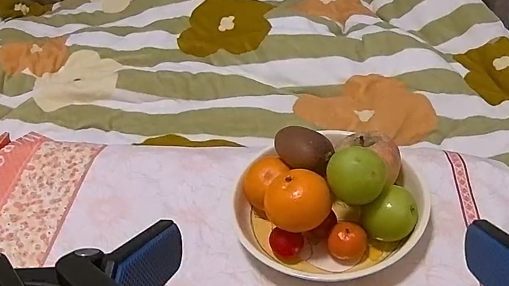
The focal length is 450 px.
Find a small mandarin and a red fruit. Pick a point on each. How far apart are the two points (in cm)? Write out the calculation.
Small mandarin: pixel (347, 239), depth: about 39.3 cm
Red fruit: pixel (287, 243), depth: about 39.9 cm
Gap in the image plane: about 5.5 cm
Depth gap = 39.9 - 39.3 = 0.6 cm
Distance = sqrt(gap in the image plane^2 + depth gap^2) = sqrt(5.5^2 + 0.6^2) = 5.5 cm
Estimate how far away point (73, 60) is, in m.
1.051
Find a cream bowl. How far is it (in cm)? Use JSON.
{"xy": [410, 242], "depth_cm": 38.5}
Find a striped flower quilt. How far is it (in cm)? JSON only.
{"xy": [253, 62], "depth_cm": 101.0}
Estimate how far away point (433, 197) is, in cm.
47.1
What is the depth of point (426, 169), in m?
0.503
